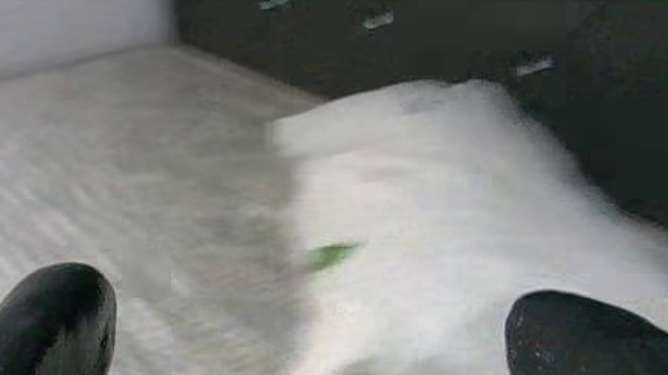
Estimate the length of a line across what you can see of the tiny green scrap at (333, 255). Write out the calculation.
Physical size ≈ 4.4 cm
Endpoints: (308, 262), (353, 250)
Size in pixels = √((353 − 308)² + (262 − 250)²) = 47 px
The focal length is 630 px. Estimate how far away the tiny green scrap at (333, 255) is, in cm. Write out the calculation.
Distance = focal length × physical size / size in pixels = 630 × 4.4 / 47 = 59.0 cm
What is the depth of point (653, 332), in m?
0.080
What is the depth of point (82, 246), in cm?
81.0
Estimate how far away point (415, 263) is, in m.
0.530
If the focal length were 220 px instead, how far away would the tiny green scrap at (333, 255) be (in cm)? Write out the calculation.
Distance = focal length × physical size / size in pixels = 220 × 4.4 / 47 = 20.6 cm
